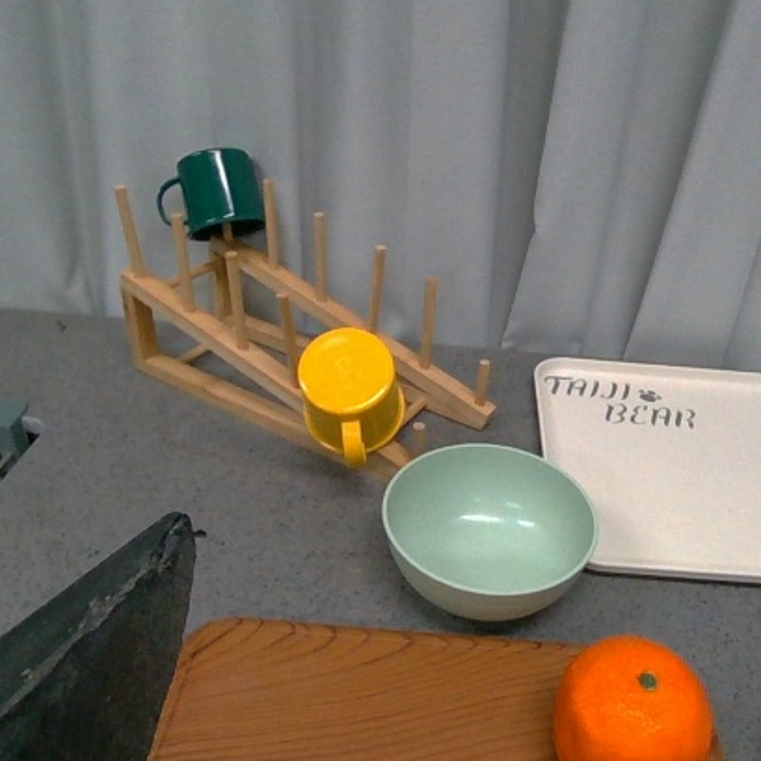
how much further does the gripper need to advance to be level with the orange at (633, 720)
5.4 in.
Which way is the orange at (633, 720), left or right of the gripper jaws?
Right.
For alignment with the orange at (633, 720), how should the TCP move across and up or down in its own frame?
3.2 in right / 8.6 in down.
